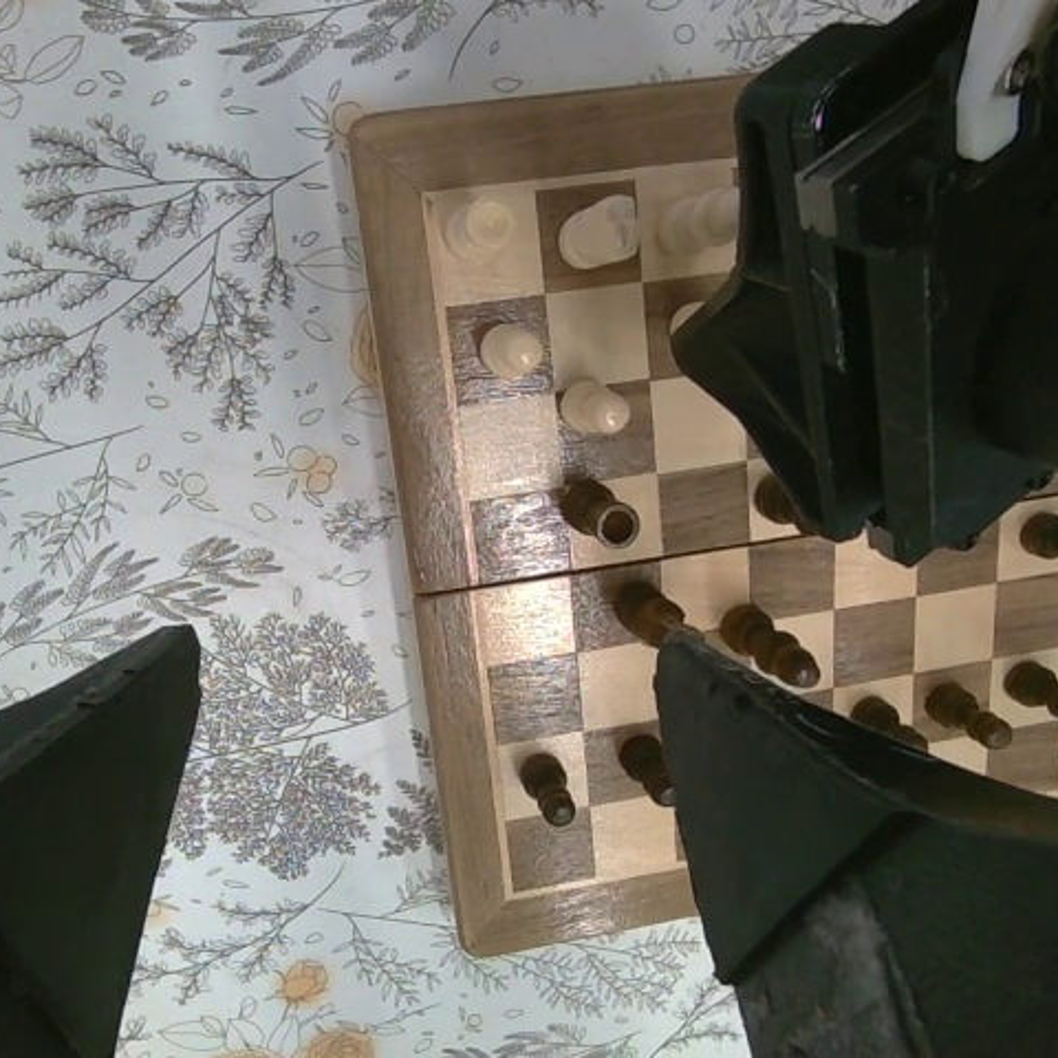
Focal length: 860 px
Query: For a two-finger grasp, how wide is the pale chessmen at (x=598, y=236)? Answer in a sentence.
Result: I'd put it at 16 millimetres.
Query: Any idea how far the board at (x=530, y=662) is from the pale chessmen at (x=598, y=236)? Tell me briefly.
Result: Around 135 millimetres.
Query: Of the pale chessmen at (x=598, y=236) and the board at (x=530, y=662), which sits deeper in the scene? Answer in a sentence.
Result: The board sits farther back.
